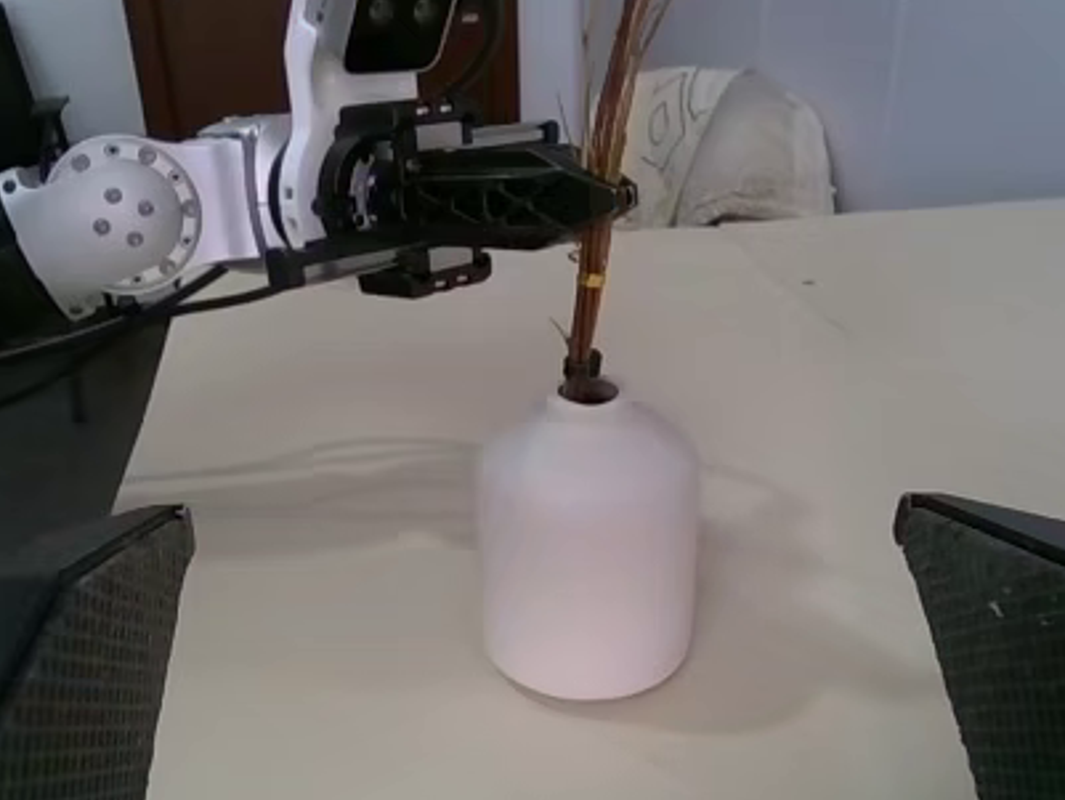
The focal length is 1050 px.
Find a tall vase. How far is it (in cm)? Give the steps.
Pixel: (593, 485)
Edge pixels: (588, 402), (588, 700)
Apparent span = 700 - 402 = 298 px
True span ≈ 9.3 cm
Depth = focal length * true span / apparent span = 1050 * 9.3 / 298 = 32.8 cm
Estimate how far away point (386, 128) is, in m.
0.335
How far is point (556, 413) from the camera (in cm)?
31.2
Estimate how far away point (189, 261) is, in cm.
37.5
